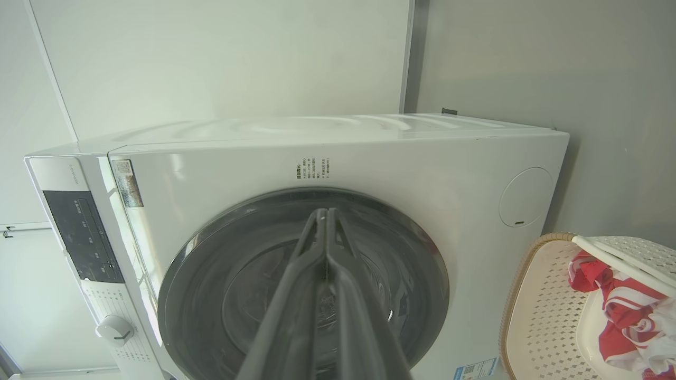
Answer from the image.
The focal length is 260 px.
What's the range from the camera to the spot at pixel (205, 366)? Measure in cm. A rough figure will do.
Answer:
Close to 47 cm.
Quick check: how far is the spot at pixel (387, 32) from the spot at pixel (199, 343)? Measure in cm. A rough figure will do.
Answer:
Just about 112 cm.
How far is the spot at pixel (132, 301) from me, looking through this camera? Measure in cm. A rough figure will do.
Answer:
Roughly 46 cm from the viewpoint.
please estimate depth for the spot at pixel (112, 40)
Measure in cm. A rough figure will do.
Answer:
Looks like 82 cm.
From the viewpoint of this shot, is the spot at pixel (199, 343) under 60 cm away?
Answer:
yes
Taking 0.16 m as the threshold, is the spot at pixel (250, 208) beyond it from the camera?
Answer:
yes
